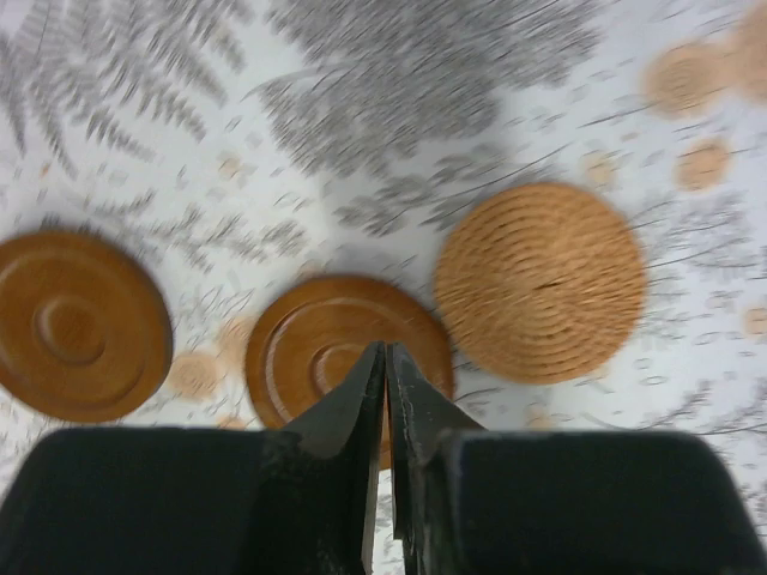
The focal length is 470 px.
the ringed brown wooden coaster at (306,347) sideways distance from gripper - 41 mm to the left.
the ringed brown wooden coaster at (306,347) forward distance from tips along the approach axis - 51 mm.
